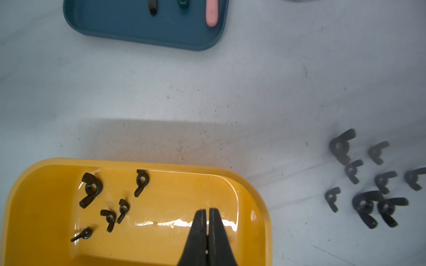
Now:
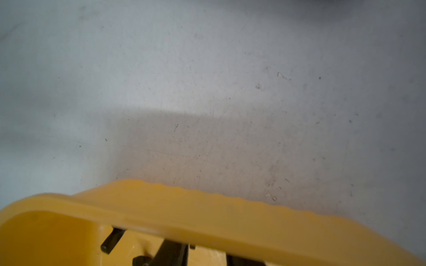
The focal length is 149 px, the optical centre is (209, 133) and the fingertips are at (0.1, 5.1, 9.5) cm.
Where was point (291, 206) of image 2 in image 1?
[192, 161]
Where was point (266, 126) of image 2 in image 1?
[174, 118]
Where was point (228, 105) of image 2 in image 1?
[153, 109]
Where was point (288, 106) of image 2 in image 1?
[184, 106]
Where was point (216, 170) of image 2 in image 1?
[149, 147]
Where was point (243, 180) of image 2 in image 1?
[165, 151]
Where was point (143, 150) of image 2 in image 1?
[104, 142]
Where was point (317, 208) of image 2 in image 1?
[205, 160]
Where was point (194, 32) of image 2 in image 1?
[130, 70]
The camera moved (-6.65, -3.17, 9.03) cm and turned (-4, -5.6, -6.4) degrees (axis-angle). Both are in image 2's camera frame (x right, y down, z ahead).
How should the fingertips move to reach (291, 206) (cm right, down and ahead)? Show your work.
Match in image 1: (192, 161)
Lens distortion: small
Corrected for the turn = (192, 161) rotated by (4, 5.6, 6.4) degrees = (204, 149)
Disparity in x = 204 − 291 = -87 px
Pixels from centre = 204 − 209 = -5 px
Depth = (focal length × move right − pixels from centre × move ahead) / disparity = (149 × (-6.65) − (-5) × 9.03) / (-87) = (-990.85 − (-45.15)) / (-87) = -945.7 / (-87) = 10.9 cm
Right of the camera ≈ 6.0 cm
Down from the camera ≈ 5.0 cm
Offset = (right, down, depth) − fingertips = (6.0, 5.0, 10.9) − (0.1, 5.1, 9.5) = (5.9, -0.1, 1.4) cm
Between the fingers? no
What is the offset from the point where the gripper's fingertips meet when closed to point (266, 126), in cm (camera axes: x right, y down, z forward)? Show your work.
Match in image 1: (174, 118)
Lens distortion: small
Corrected for the turn = (174, 118) rotated by (4, 5.6, 6.4) degrees = (191, 105)
Disparity in x = 191 − 266 = -75 px
Pixels from centre = 191 − 209 = -18 px
Depth = (focal length × move right − pixels from centre × move ahead) / disparity = (149 × (-6.65) − (-18) × 9.03) / (-75) = (-990.85 − (-162.54)) / (-75) = -828.31 / (-75) = 11.0 cm
Right of the camera = (x − centre x) × depth / focal length = (266 − 209) × 11.0 / 149 = 4.2 cm
Down from the camera = (y − centre y) × depth / focal length = (126 − 133) × 11.0 / 149 = -0.5 cm
Offset = (right, down, depth) − fingertips = (4.2, -0.5, 11.0) − (0.1, 5.1, 9.5) = (4.1, -5.6, 1.5) cm
Between the fingers? no
